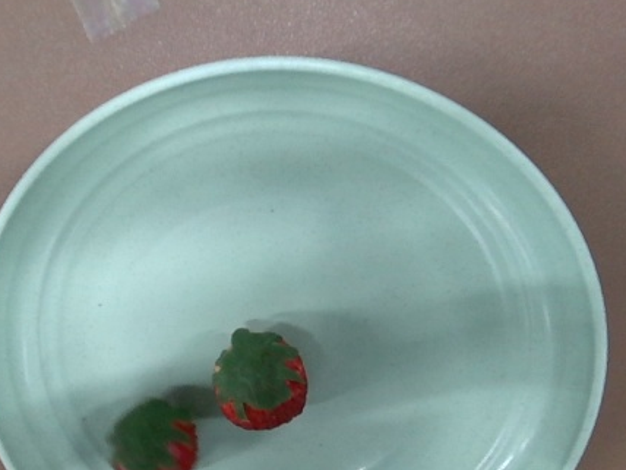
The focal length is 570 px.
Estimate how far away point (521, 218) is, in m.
0.161
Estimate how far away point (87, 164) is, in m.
0.165
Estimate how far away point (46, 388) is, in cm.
20.1
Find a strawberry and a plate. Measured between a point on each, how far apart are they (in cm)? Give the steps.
Strawberry: pixel (259, 378), depth: about 17.3 cm
Plate: pixel (321, 202), depth: about 17.8 cm
Offset across the image: about 5.8 cm
Depth offset = 17.8 - 17.3 = 0.5 cm
Distance = sqrt(offset across the image^2 + depth offset^2) = sqrt(5.8^2 + 0.5^2) = 5.8 cm
